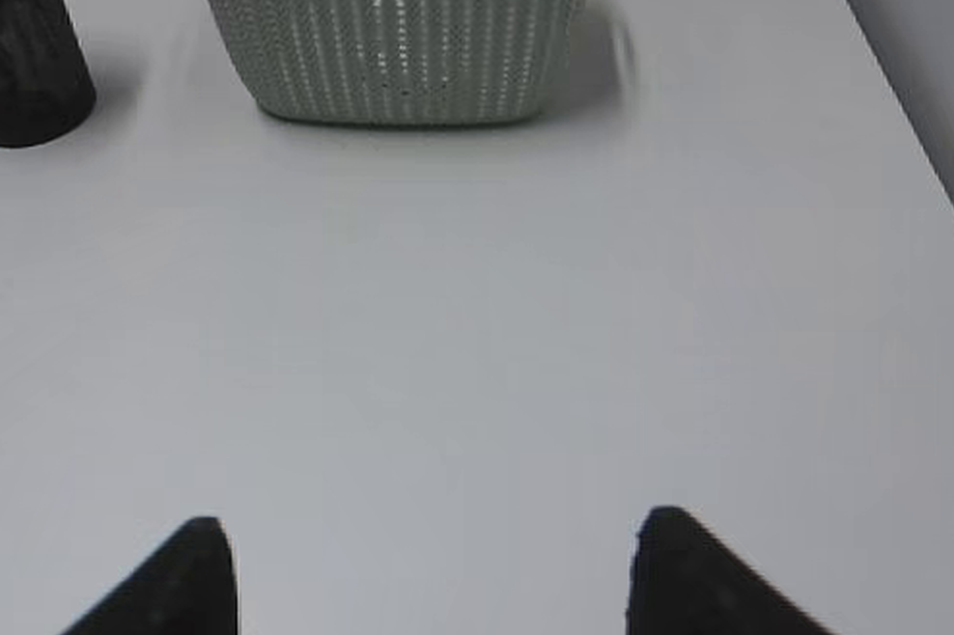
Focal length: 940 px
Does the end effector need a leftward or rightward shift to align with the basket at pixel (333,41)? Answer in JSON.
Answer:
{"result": "left"}
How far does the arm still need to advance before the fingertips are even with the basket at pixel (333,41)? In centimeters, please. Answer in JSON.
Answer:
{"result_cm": 39.1}
